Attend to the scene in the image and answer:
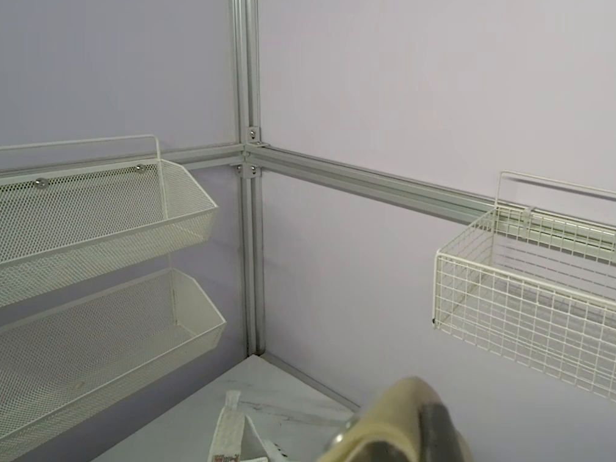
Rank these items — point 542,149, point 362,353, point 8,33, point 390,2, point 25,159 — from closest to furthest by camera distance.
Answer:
point 542,149 < point 390,2 < point 8,33 < point 25,159 < point 362,353

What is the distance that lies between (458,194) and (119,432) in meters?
0.650

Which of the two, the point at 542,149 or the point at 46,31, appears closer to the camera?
the point at 542,149

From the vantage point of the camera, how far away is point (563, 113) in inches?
15.42

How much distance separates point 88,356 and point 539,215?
0.642 meters

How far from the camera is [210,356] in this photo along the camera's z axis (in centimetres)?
87.7

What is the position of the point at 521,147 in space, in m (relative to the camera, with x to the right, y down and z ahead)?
(0.250, -0.092, 0.436)

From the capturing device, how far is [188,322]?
0.738 metres

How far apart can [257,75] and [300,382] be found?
0.529 m

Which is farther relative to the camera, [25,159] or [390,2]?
[25,159]

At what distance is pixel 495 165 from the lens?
0.467m

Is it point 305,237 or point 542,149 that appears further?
point 305,237

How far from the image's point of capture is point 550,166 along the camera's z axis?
1.369 ft

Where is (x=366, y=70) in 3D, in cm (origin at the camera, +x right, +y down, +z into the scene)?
(8.5, -21.7, 57.7)

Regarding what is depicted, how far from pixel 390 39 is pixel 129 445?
2.247 feet

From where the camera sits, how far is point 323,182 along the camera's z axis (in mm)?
684

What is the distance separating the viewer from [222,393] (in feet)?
2.680

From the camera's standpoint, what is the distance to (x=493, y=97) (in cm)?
44.7

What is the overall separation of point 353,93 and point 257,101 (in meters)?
0.226

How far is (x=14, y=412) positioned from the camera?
2.069 feet

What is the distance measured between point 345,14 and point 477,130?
25.9 centimetres

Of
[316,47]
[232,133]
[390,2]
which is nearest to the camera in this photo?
[390,2]

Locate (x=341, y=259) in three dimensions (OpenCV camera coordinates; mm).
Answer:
(62, 44, 716)
